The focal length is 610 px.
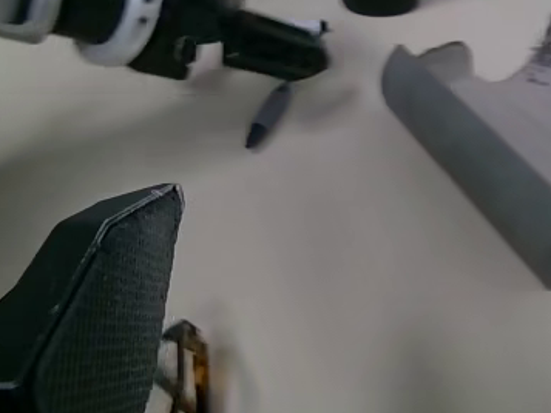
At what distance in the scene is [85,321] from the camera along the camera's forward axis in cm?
6.9

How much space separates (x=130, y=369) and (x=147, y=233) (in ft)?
0.059

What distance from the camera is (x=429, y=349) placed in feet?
0.664

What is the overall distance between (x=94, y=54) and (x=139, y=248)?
0.707 feet

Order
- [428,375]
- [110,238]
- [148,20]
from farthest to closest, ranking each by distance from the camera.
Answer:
[148,20] → [428,375] → [110,238]

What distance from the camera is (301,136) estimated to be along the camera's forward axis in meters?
0.314

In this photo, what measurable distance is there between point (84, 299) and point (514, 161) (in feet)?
0.667

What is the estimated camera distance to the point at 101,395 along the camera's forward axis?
0.072 m

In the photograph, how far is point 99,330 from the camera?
0.236ft

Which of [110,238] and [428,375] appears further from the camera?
[428,375]

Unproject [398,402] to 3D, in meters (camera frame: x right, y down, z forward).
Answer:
(0.038, 0.060, 0.188)

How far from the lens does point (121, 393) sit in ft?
0.253

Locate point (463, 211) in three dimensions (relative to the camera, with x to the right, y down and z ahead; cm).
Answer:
(8.1, 0.2, 25.5)

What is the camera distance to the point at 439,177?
0.276 m

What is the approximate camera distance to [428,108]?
28.4cm

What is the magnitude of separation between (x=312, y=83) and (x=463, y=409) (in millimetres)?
222

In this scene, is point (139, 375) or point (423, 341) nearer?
point (139, 375)

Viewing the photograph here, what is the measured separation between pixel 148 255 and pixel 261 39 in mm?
236

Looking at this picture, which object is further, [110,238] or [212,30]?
[212,30]

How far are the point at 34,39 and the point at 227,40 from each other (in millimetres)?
88

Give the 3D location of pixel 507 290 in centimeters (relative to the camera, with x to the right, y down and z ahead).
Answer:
(8.5, 3.1, 21.8)

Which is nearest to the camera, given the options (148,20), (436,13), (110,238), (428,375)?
(110,238)

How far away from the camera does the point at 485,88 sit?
0.333 m
